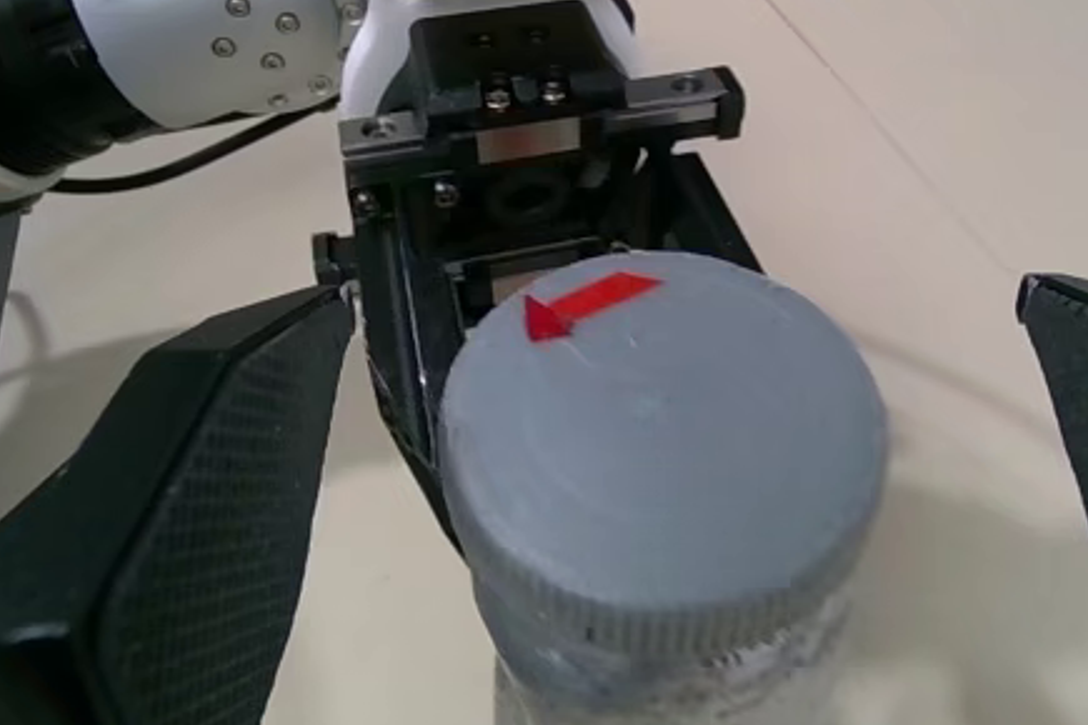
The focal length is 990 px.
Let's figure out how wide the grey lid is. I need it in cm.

4.4 cm

